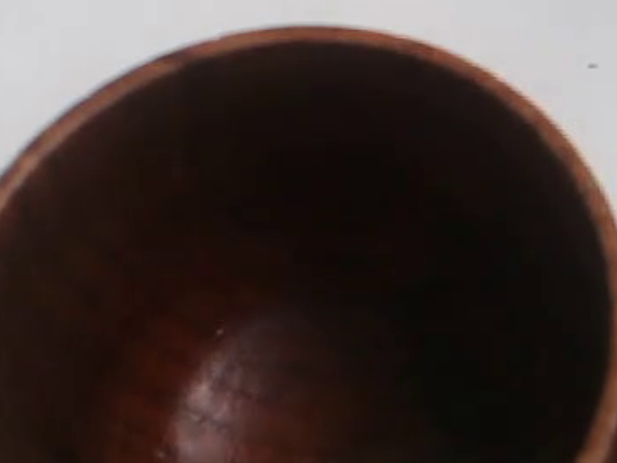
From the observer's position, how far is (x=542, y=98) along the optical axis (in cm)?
25.7

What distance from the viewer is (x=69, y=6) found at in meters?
0.285

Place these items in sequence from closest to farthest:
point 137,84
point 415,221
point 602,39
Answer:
point 137,84 → point 415,221 → point 602,39

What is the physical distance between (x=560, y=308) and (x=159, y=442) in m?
0.059

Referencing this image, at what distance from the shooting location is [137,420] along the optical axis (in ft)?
0.409

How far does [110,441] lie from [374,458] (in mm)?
39

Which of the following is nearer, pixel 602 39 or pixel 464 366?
pixel 464 366

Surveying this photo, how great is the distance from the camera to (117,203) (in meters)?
0.112

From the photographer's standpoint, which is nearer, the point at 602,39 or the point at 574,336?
the point at 574,336

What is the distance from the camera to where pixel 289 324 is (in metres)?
0.138

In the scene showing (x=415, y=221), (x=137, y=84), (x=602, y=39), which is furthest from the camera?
(x=602, y=39)

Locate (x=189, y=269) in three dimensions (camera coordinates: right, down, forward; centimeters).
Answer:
(-1.8, 0.6, 12.8)

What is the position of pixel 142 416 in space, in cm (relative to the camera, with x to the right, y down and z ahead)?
(-2.4, 2.6, 12.5)

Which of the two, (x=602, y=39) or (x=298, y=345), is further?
(x=602, y=39)

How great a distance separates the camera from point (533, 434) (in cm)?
11.8

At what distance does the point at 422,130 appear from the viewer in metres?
0.110

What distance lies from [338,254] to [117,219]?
36 millimetres

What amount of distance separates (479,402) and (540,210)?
37 millimetres

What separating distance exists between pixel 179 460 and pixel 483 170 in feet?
0.198

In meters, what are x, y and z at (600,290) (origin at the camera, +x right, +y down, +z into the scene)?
(0.031, 0.006, 0.092)

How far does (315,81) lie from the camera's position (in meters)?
0.107

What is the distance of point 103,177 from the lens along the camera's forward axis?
108 mm
